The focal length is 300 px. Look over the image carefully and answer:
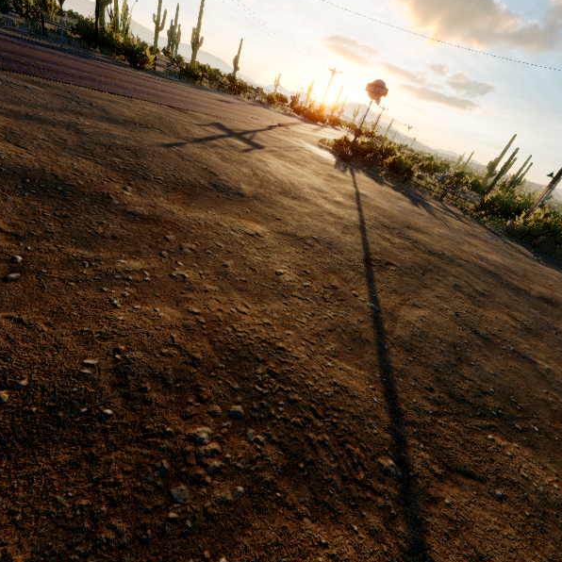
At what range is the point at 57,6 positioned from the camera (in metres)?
45.6

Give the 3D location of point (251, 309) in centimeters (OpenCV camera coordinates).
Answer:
(-35, 34, 361)

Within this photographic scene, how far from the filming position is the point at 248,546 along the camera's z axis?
71.2 inches

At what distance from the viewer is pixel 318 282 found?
4.79 m

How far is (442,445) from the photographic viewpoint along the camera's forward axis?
9.63 ft

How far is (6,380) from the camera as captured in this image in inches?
80.7

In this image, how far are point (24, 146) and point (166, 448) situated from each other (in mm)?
5288

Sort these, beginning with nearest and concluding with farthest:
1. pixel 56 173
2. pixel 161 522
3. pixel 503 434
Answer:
pixel 161 522 → pixel 503 434 → pixel 56 173

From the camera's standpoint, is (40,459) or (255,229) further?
(255,229)

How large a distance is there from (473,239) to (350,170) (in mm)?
6734

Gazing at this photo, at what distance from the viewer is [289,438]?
245 centimetres

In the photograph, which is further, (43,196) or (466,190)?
(466,190)

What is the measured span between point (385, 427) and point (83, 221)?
4.23 metres

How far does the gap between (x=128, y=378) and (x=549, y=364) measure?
6454 mm

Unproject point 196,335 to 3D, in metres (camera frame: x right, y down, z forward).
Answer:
(-0.83, 0.53, 2.98)

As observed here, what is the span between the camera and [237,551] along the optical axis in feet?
5.82

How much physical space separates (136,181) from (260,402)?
14.8ft

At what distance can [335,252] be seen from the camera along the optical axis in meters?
5.96

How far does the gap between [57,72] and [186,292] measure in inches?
432

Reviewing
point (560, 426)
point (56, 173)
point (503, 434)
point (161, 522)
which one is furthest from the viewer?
point (56, 173)

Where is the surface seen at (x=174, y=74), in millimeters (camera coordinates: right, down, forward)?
(-9075, -17762, 25986)

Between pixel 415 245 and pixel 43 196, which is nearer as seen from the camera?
pixel 43 196

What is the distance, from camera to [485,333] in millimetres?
5265
